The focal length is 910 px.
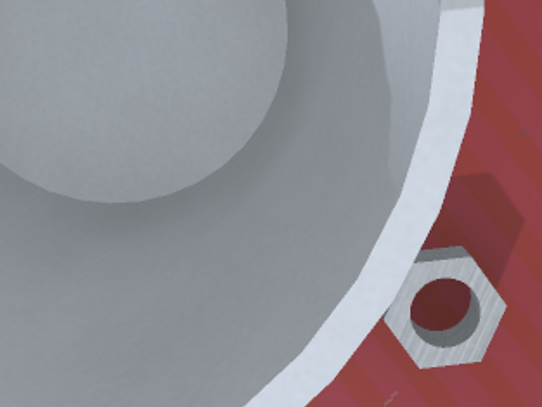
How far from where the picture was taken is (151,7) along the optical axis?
134 mm

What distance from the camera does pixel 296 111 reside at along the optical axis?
11.3 cm

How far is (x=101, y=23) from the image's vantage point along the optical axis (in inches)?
5.30

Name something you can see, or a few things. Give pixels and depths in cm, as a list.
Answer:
- cup (111, 111): 13.6 cm
- nut (454, 338): 13.8 cm

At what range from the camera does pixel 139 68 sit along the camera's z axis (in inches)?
5.33

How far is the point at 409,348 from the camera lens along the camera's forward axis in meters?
0.135

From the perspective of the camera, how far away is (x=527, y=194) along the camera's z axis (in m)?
0.140
